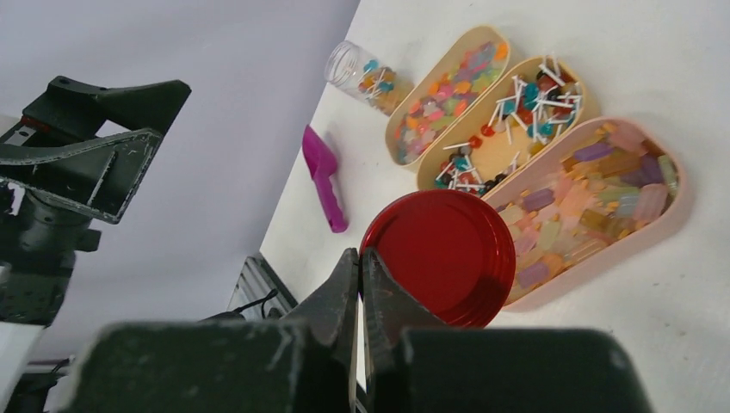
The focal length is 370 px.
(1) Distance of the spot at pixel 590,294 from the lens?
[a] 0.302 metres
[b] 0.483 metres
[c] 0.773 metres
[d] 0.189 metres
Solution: a
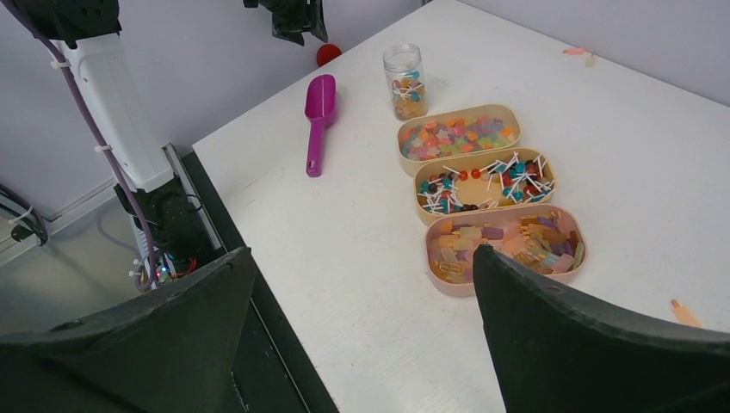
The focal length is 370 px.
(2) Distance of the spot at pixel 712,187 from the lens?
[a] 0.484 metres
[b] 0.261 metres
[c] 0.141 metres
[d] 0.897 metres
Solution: a
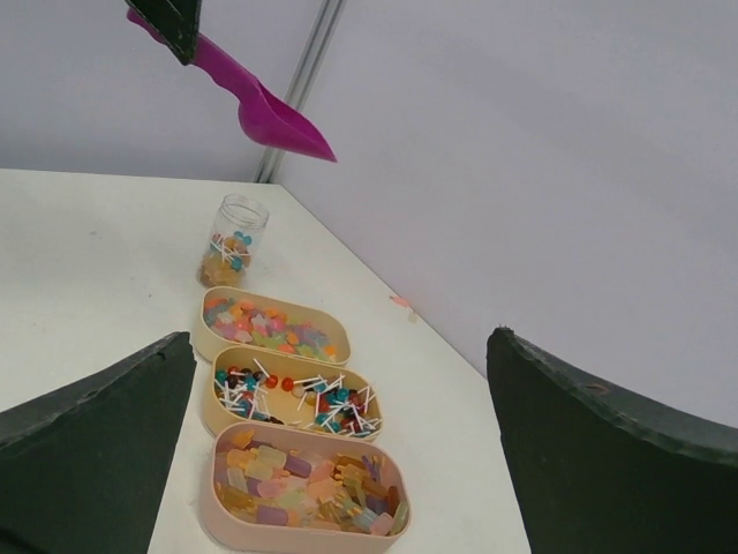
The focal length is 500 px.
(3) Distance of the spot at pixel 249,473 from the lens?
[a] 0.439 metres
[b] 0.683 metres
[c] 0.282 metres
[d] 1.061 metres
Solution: a
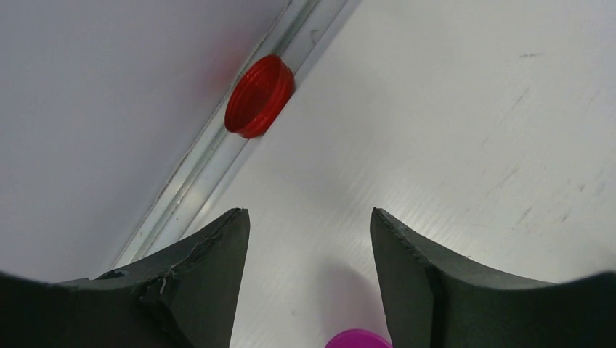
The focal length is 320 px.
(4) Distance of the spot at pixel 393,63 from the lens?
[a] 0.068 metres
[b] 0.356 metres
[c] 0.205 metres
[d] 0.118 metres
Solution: c
